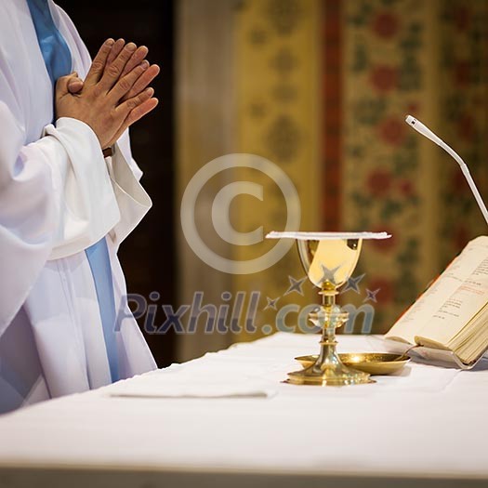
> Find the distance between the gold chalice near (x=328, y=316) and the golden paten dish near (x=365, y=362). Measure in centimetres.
~14.2 cm
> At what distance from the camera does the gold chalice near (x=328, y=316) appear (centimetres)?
~201.8 cm
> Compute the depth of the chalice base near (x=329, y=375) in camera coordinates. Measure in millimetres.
~2006 mm
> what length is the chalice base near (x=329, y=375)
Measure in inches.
~4.7 in
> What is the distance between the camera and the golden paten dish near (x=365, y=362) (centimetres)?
~212.5 cm
